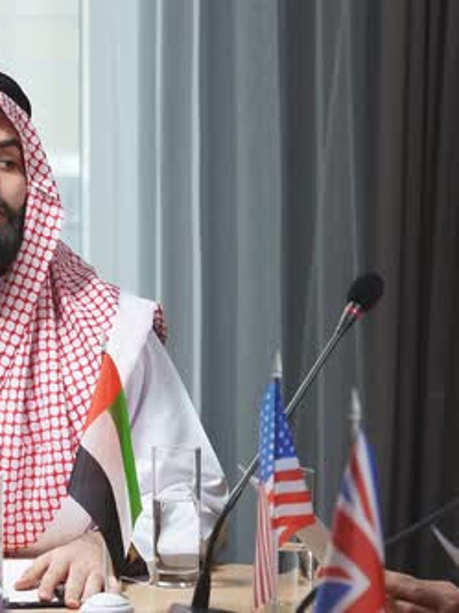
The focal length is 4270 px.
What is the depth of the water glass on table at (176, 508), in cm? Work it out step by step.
Edge pixels: (177, 447), (176, 586)
True size ≈ 17.3 cm
Size in the image = √((177 - 176)² + (586 - 447)²) = 139 px
Depth = focal length × true size / size in the image = 4270 × 17.3 / 139 = 531.4 cm
